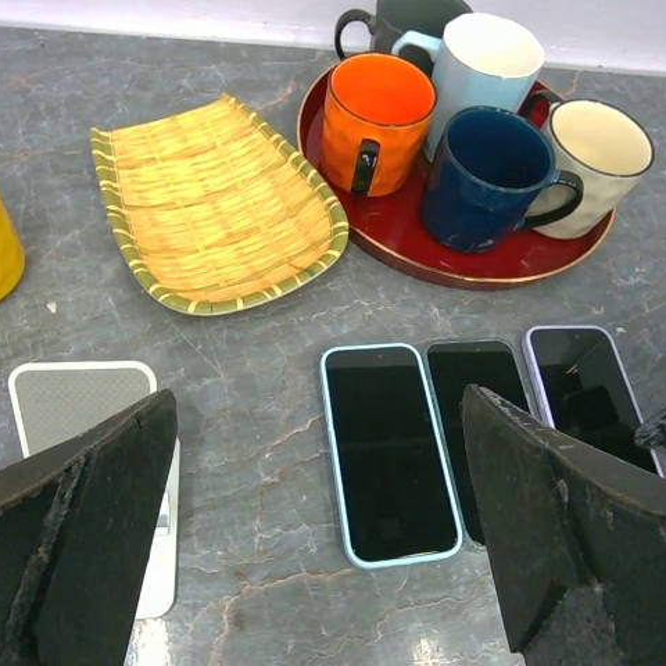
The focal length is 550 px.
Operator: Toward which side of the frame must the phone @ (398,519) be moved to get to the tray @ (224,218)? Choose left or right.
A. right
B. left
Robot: B. left
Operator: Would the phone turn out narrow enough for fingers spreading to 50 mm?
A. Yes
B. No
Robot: B. No
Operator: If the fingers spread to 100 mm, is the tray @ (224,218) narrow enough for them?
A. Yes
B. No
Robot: B. No
